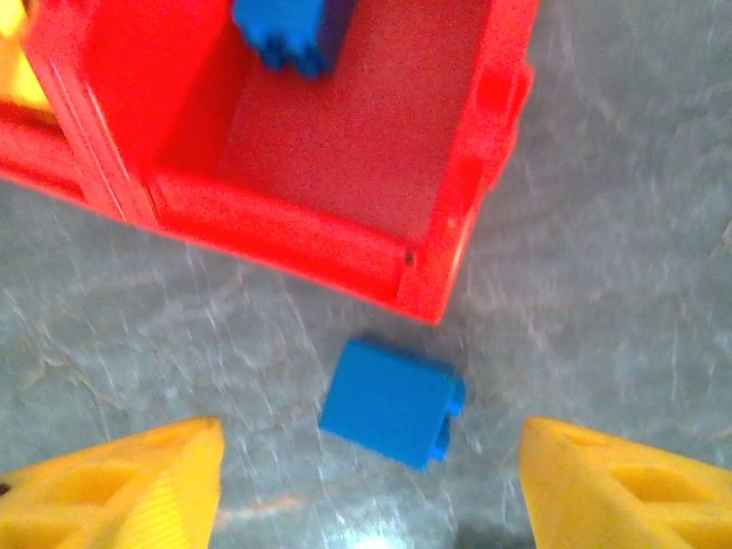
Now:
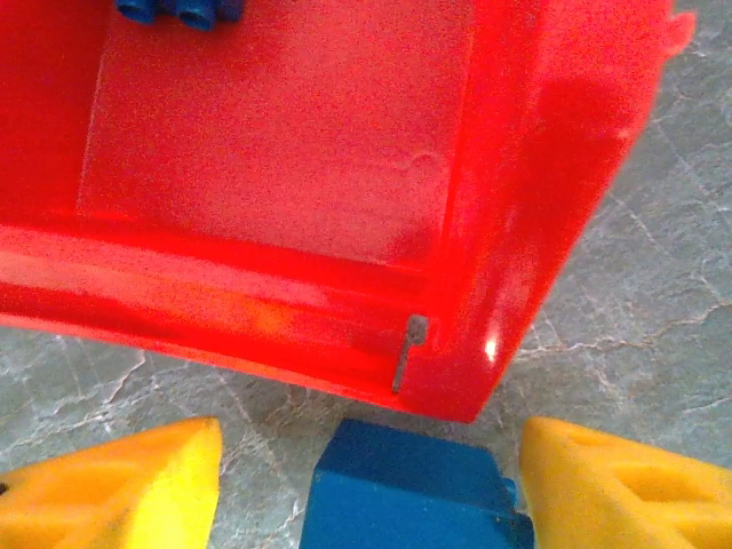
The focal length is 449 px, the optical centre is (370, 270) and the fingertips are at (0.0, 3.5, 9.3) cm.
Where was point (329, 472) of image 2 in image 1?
[353, 347]
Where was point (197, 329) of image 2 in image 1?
[285, 250]
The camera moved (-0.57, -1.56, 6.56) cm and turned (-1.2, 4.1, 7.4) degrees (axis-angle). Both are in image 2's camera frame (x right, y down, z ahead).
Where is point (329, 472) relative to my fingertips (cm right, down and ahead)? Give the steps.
Same point in image 1: (353, 347)
Lens distortion: small
Corrected for the turn = (353, 347) rotated by (1.2, -4.1, -7.4) degrees = (330, 341)
Parallax in y = 341 - 472 = -131 px
Pixels from centre = 341 - 270 = 71 px
Depth = (focal length × move down - pixels from centre × move ahead) / parallax = (449 × (-1.56) - 71 × 6.56) / (-131) = (-700.44 - 465.76) / (-131) = -1166.2 / (-131) = 8.9 cm
Right of the camera = (x - centre x) × depth / focal length = (329 - 370) × 8.9 / 449 = -0.8 cm
Down from the camera = (y - centre y) × depth / focal length = (472 - 270) × 8.9 / 449 = 4.0 cm
Offset = (right, down, depth) - fingertips = (-0.8, 4.0, 8.9) - (0.0, 3.5, 9.3) = (-0.8, 0.5, -0.4) cm
Between the fingers? yes
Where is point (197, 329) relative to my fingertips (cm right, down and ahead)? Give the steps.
Same point in image 1: (285, 250)
Lens distortion: small
Corrected for the turn = (285, 250) rotated by (1.2, -4.1, -7.4) degrees = (249, 254)
Parallax in y = 254 - 329 = -75 px
Pixels from centre = 254 - 270 = -16 px
Depth = (focal length × move down - pixels from centre × move ahead) / parallax = (449 × (-1.56) - (-16) × 6.56) / (-75) = (-700.44 - (-104.96)) / (-75) = -595.48 / (-75) = 7.9 cm
Right of the camera = (x - centre x) × depth / focal length = (197 - 370) × 7.9 / 449 = -3.0 cm
Down from the camera = (y - centre y) × depth / focal length = (329 - 270) × 7.9 / 449 = 1.0 cm
Offset = (right, down, depth) - fingertips = (-3.0, 1.0, 7.9) - (0.0, 3.5, 9.3) = (-3.0, -2.5, -1.4) cm
Between the fingers? no
